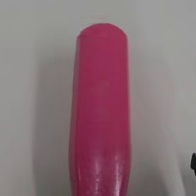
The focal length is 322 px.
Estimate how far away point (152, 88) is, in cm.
12.5
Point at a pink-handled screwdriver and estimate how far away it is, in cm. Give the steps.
Position in the image: (100, 146)
Edges: (69, 174), (129, 175)
Size in pixels = sqrt((129 - 69)^2 + (175 - 174)^2) = 60 px
Actual size ≈ 1.8 cm
Depth = focal length * actual size / size in pixels = 322 * 1.8 / 60 = 9.7 cm
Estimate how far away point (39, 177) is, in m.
0.110
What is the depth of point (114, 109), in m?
0.101
